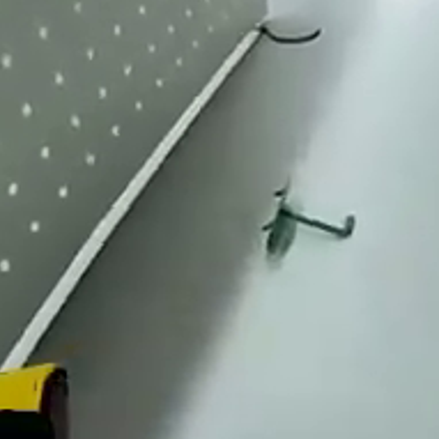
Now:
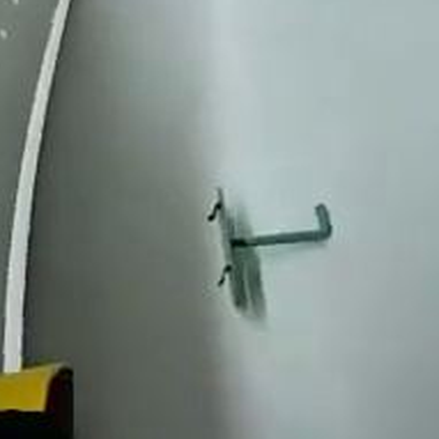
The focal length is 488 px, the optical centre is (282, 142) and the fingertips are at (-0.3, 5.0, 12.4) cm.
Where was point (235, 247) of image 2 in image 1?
[282, 215]
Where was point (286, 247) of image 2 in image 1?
[316, 230]
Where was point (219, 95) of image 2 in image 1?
[319, 136]
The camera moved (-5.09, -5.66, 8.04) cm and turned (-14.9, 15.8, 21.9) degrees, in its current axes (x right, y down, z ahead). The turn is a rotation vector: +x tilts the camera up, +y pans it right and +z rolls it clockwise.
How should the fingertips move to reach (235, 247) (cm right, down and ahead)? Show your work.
Same point in image 1: (282, 215)
Lens distortion: small
Corrected for the turn = (282, 215) rotated by (14.9, -15.8, -21.9) degrees = (151, 111)
Shift in y = 111 - 247 = -136 px
Pixels from centre = 111 - 142 = -31 px
Depth = (focal length * move down - pixels from centre * move ahead) / shift = (488 * (-5.66) - (-31) * 8.04) / (-136) = (-2762.08 - (-249.24)) / (-136) = -2512.84 / (-136) = 18.5 cm
Right of the camera = (x - centre x) * depth / focal length = (235 - 282) * 18.5 / 488 = -1.8 cm
Down from the camera = (y - centre y) * depth / focal length = (247 - 142) * 18.5 / 488 = 4.0 cm
Offset = (right, down, depth) - fingertips = (-1.8, 4.0, 18.5) - (-0.3, 5.0, 12.4) = (-1.5, -1.0, 6.1) cm
Between the fingers? no
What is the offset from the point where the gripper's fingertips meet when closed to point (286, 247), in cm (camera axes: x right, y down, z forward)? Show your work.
Same point in image 1: (316, 230)
Lens distortion: small
Corrected for the turn = (316, 230) rotated by (14.9, -15.8, -21.9) degrees = (189, 111)
Shift in y = 111 - 247 = -136 px
Pixels from centre = 111 - 142 = -31 px
Depth = (focal length * move down - pixels from centre * move ahead) / shift = (488 * (-5.66) - (-31) * 8.04) / (-136) = (-2762.08 - (-249.24)) / (-136) = -2512.84 / (-136) = 18.5 cm
Right of the camera = (x - centre x) * depth / focal length = (286 - 282) * 18.5 / 488 = 0.2 cm
Down from the camera = (y - centre y) * depth / focal length = (247 - 142) * 18.5 / 488 = 4.0 cm
Offset = (right, down, depth) - fingertips = (0.2, 4.0, 18.5) - (-0.3, 5.0, 12.4) = (0.5, -1.0, 6.1) cm
Between the fingers? no
